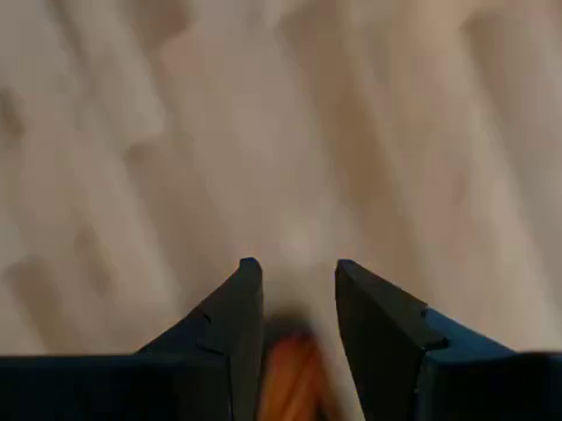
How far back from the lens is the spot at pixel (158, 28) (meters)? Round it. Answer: 0.23 meters
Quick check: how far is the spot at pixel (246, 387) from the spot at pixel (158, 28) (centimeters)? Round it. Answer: 23 centimeters
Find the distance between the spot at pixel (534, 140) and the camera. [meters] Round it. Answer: 0.21 meters
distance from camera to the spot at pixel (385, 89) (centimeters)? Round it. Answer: 22 centimeters
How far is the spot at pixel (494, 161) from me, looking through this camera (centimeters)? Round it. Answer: 22 centimeters
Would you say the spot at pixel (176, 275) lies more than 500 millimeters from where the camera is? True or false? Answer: False
